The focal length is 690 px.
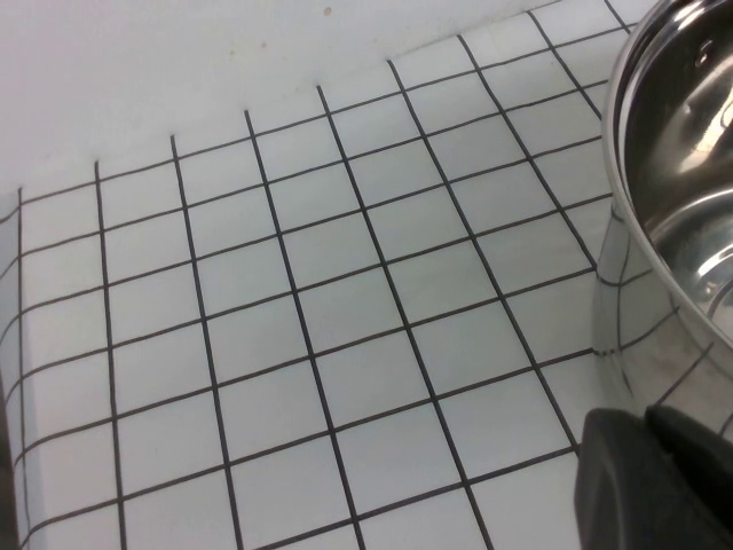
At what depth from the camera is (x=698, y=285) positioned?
34.5 centimetres

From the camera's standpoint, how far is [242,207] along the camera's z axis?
42.3 centimetres

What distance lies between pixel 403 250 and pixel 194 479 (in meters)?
0.16

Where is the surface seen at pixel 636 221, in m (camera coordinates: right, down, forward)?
(0.083, -0.019, 0.212)

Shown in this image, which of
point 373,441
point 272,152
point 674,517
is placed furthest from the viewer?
point 272,152

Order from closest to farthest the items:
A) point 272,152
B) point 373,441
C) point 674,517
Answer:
1. point 674,517
2. point 373,441
3. point 272,152

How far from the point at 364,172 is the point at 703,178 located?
18.7 cm

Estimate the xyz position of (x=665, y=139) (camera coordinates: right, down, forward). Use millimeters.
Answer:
(143, -69, 329)

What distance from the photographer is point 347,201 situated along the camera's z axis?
0.41 metres

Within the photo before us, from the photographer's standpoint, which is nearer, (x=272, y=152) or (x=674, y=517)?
(x=674, y=517)

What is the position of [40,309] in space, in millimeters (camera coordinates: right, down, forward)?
(-182, 14, 395)

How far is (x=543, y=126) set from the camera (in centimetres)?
43.2

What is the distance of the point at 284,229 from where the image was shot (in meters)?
0.41

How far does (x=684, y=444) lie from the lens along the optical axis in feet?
0.32

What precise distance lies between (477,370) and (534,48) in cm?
25.6

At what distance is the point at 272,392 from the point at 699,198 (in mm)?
238

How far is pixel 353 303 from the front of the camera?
0.37 meters

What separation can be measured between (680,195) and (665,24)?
0.10 m

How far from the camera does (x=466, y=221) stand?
15.52 inches

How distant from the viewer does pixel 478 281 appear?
369mm

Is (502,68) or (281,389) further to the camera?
(502,68)

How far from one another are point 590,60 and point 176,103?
27.3cm

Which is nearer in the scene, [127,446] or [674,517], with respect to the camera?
[674,517]
